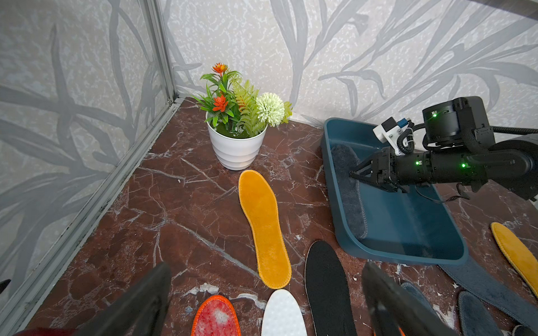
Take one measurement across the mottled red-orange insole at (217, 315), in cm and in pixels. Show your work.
Actual span ~ 5.9 cm
Edges: (196, 315), (236, 315)
Span in pixels = 236 - 196 = 40 px
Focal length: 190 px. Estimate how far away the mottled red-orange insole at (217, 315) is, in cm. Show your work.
Depth = focal length * actual span / span in pixels = 190 * 5.9 / 40 = 28.0 cm
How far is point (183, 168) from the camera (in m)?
0.432
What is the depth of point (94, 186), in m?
0.408
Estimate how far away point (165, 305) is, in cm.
9.1
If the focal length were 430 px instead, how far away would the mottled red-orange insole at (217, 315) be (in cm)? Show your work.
Depth = focal length * actual span / span in pixels = 430 * 5.9 / 40 = 63.4 cm
